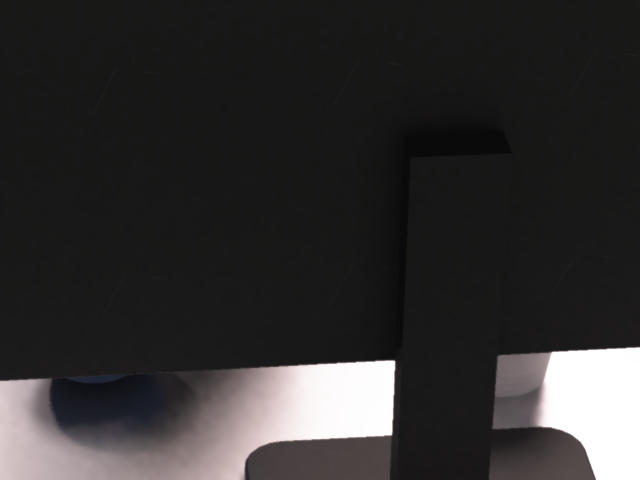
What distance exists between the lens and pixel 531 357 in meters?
1.391

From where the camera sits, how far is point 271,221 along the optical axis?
1.159m

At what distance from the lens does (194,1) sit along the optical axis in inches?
42.67

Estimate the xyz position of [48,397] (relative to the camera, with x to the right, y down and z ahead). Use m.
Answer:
(-0.181, 0.105, 1.402)

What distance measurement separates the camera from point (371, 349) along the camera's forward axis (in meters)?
1.212

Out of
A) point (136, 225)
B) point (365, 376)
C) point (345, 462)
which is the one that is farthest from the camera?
point (365, 376)

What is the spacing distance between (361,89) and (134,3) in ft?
0.431

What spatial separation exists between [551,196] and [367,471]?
249mm

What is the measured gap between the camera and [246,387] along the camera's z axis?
4.641 feet

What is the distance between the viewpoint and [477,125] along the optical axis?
1.141m

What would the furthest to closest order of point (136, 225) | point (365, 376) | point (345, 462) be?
point (365, 376) > point (345, 462) > point (136, 225)

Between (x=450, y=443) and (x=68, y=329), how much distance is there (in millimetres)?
231

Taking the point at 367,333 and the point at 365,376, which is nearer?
the point at 367,333

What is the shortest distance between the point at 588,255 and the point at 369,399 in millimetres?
262

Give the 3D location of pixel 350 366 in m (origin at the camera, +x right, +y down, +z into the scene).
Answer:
(0.021, 0.087, 1.437)

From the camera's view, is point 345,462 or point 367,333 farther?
point 345,462

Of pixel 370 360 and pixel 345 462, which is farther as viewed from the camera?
pixel 345 462

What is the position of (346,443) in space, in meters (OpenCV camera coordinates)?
(0.017, 0.131, 1.347)

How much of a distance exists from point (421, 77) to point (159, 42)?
0.142 m

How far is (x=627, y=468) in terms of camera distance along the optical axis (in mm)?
1345

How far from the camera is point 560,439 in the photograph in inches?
53.30

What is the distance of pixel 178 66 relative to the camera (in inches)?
43.40

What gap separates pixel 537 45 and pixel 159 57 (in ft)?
0.661
